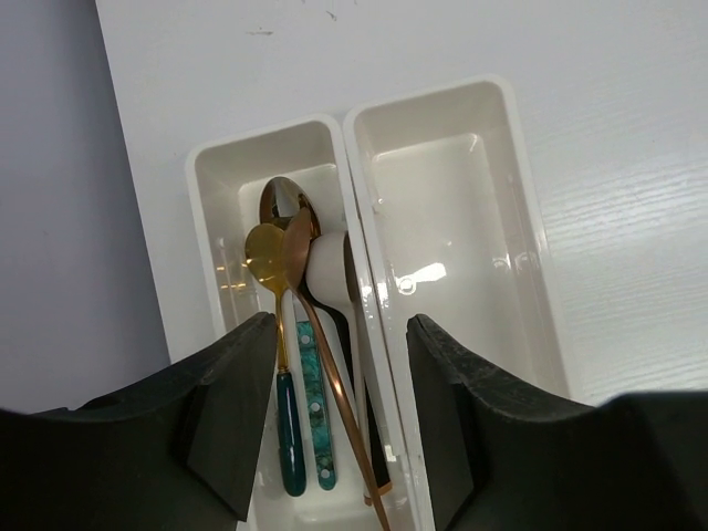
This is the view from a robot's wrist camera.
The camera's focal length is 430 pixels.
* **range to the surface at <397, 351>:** 23.8 centimeters
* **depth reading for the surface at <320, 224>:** 30.7 centimeters
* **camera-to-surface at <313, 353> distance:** 29.2 centimeters
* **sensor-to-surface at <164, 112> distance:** 33.3 centimeters
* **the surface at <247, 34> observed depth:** 32.8 centimeters
